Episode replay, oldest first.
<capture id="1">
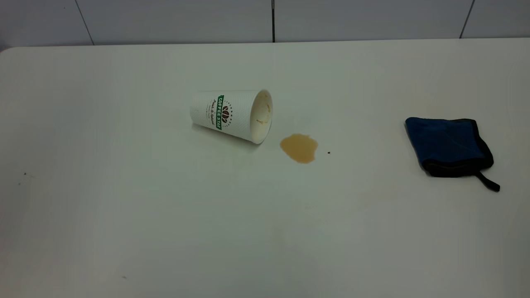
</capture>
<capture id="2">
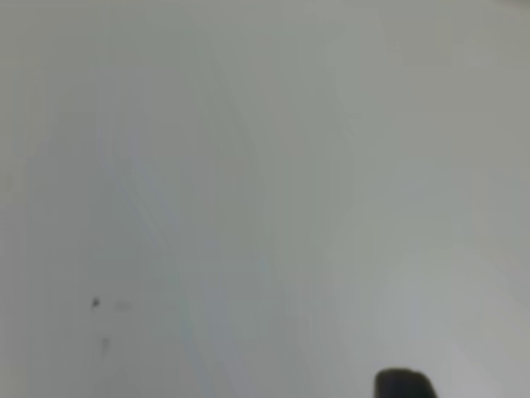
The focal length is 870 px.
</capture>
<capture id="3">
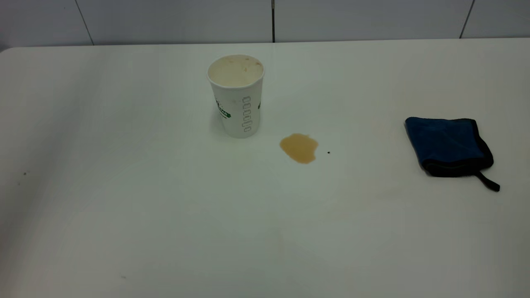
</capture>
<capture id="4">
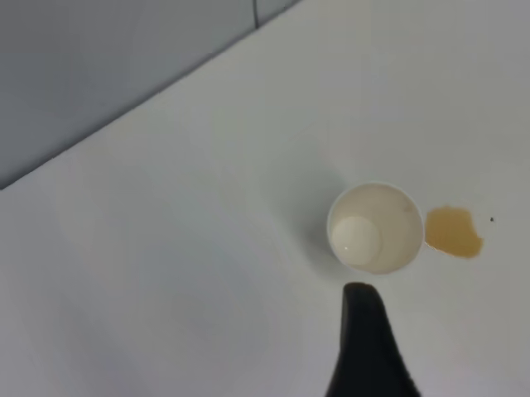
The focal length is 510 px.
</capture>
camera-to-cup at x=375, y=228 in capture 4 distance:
58.7 centimetres
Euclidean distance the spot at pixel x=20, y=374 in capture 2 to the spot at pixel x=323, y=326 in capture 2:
16.5 centimetres
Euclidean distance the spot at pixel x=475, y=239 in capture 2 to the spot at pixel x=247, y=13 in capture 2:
18.1 centimetres
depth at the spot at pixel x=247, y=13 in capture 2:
50.2 centimetres
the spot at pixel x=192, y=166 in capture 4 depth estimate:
60.0 centimetres
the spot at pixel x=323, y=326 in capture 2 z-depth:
46.0 centimetres
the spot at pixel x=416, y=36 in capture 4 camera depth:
62.4 centimetres
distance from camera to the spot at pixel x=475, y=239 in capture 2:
46.4 centimetres
